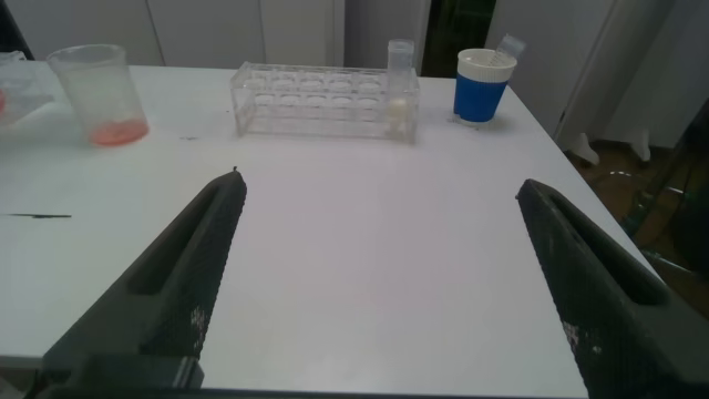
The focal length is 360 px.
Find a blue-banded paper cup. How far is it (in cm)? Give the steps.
Location: (483, 72)
Edges: (465, 120), (490, 49)
Size in the image = √((490 − 465)² + (120 − 49)²) = 75 px
Real size ≈ 10.5 cm
Distance from the camera = focal length × real size ÷ size in the image = 360 × 10.5 ÷ 75 = 50.4 cm
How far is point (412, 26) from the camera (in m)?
1.138
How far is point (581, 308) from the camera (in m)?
0.086
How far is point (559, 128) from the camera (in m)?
1.584
